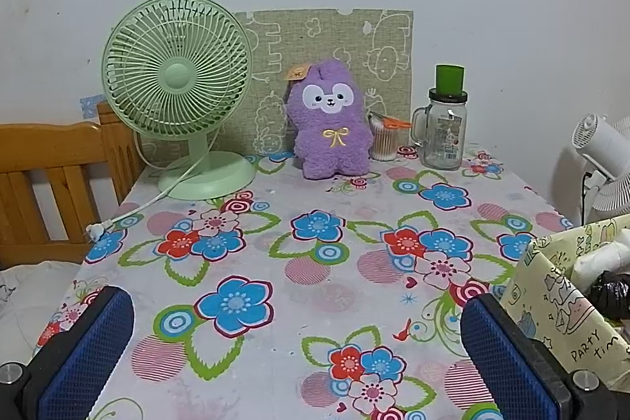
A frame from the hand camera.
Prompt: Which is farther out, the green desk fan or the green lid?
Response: The green lid sits farther back.

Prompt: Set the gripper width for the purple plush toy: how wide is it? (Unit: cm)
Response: 12.3 cm

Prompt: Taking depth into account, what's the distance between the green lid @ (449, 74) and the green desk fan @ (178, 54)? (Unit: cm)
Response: My estimate is 44.6 cm.

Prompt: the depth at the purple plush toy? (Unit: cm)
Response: Roughly 67.5 cm.

